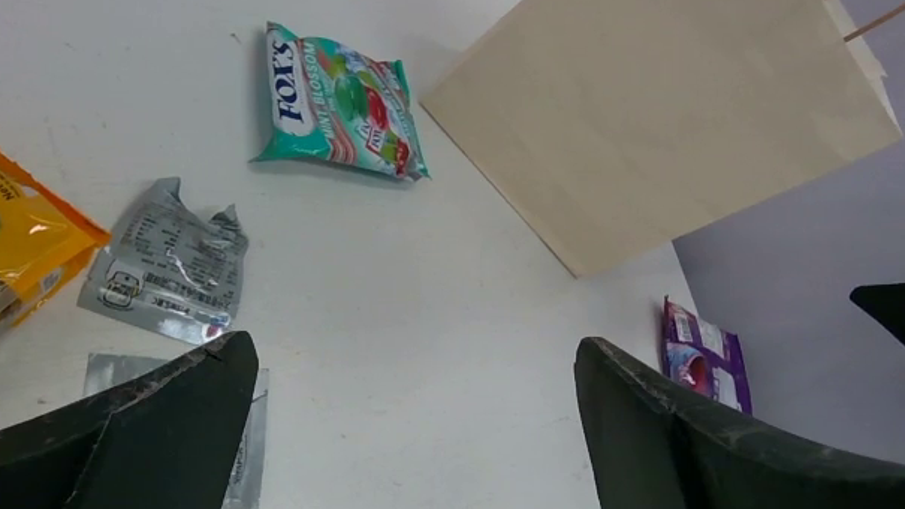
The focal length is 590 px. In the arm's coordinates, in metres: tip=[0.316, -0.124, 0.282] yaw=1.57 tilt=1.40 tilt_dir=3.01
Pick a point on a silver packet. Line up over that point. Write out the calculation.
Silver packet: pixel (163, 261)
Where the gripper would land: (142, 475)
Gap right in the image ≈ -0.018 m, after correcting for the viewing angle (in raw pixels, the point is right of the landing spot)
Gap up in the image ≈ 0.130 m
Image right, in the arm's axes = (cos(yaw), sin(yaw)) = (cos(1.57), sin(1.57)) = (0.001, 1.000)
Image up, in the arm's axes = (-sin(yaw), cos(yaw)) = (-1.000, 0.001)
Move = gap right × image right + gap up × image up = -0.018 × (0.001, 1.000) + 0.130 × (-1.000, 0.001) = (-0.130, -0.018) m
Goal = tip + move = (0.316, -0.124) + (-0.130, -0.018) = (0.186, -0.142) m
Distance to move = √((-0.130)² + (-0.018)²) = 0.131 m
Lined up before the move (within 0.02 m)? 0.131 ≥ 0.02, so no
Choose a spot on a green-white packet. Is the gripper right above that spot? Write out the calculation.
Green-white packet: pixel (340, 99)
Where the gripper would land: (142, 475)
Gap right in the image ≈ 0.078 m
Gap up in the image ≈ 0.302 m
Image right, in the arm's axes = (cos(yaw), sin(yaw)) = (cos(1.57), sin(1.57)) = (0.001, 1.000)
Image up, in the arm's axes = (-sin(yaw), cos(yaw)) = (-1.000, 0.001)
Move = gap right × image right + gap up × image up = 0.078 × (0.001, 1.000) + 0.302 × (-1.000, 0.001) = (-0.302, 0.078) m
Goal = tip + move = (0.316, -0.124) + (-0.302, 0.078) = (0.014, -0.046) m
Distance to move = √((-0.302)² + 0.078²) = 0.312 m
Lined up (within 0.02 m)? 0.312 ≥ 0.02, so no
